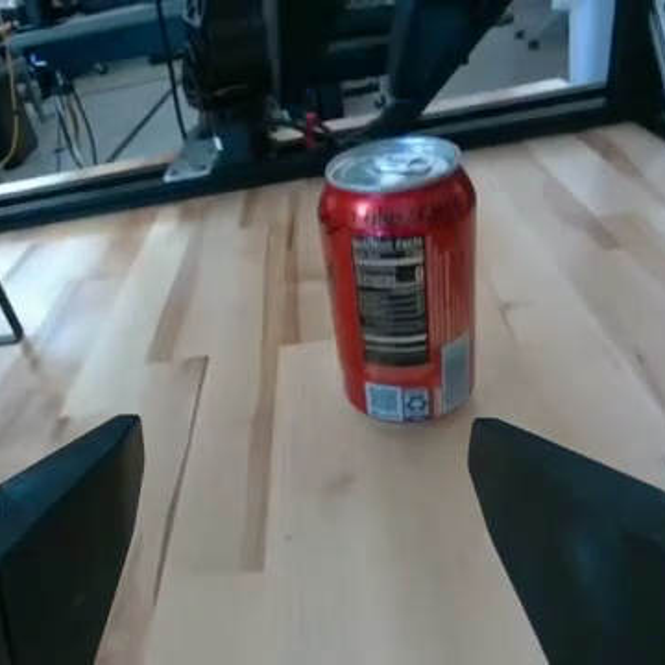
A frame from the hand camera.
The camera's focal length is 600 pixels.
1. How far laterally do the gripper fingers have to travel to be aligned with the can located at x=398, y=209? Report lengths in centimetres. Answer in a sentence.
Relative to the jaws, the side-to-side position of the can located at x=398, y=209 is 4.3 centimeters right.
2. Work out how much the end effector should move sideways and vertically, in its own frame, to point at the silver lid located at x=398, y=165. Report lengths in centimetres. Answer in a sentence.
Aligning the claw with the silver lid located at x=398, y=165 in the tool frame takes 4.7 centimeters right and 3.9 centimeters up.
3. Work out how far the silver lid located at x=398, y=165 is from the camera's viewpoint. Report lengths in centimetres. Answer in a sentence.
The image puts the silver lid located at x=398, y=165 at a depth of 23.6 centimeters.
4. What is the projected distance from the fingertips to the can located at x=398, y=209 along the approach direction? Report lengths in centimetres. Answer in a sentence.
The approach depth from the fingertips to the can located at x=398, y=209 is about 12.8 centimeters.
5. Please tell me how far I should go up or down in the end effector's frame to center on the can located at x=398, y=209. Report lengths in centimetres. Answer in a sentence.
In the end effector's frame, the vertical correction needed to align with the can located at x=398, y=209 is 2.5 centimeters up.
